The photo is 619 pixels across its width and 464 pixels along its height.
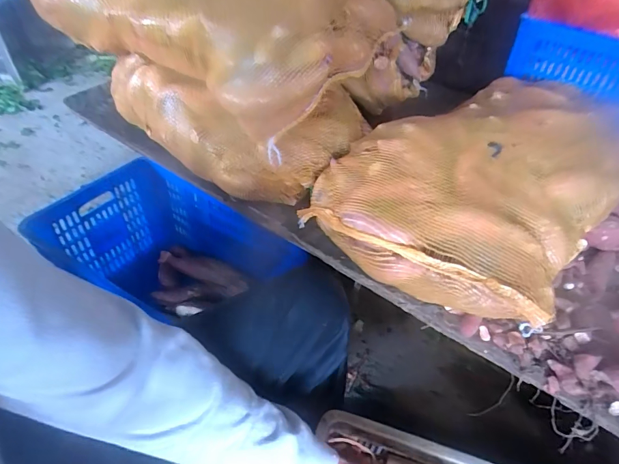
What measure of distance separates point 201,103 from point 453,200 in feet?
1.63

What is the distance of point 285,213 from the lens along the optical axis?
2.586 ft

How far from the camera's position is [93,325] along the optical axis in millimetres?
272

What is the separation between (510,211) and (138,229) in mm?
915

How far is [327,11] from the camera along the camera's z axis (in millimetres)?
642

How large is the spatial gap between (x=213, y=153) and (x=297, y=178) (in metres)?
0.16

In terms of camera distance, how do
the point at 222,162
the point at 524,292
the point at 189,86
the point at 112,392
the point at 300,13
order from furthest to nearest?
the point at 189,86, the point at 222,162, the point at 300,13, the point at 524,292, the point at 112,392

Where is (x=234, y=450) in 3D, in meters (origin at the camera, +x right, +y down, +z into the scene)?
(-0.070, 0.203, 0.367)

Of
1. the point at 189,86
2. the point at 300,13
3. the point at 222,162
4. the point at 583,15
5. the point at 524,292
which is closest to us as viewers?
the point at 524,292

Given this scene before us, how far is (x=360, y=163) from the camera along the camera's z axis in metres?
0.71

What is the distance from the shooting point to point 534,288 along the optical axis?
0.55 m

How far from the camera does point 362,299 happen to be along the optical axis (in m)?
1.00

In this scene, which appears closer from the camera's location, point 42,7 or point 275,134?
point 275,134

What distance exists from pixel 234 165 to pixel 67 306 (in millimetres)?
486

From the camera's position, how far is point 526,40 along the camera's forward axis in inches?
38.96

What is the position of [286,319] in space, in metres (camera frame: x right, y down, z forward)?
(-0.025, 0.096, 0.433)

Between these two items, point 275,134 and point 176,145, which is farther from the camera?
point 176,145

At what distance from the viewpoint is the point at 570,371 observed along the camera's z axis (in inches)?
22.73

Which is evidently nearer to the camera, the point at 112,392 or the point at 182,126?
the point at 112,392

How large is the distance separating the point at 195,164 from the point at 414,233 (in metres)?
0.45

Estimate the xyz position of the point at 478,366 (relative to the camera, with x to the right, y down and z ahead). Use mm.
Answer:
(411, 326, 953)

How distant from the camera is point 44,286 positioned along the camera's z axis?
0.803ft

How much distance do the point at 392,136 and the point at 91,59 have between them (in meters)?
1.82
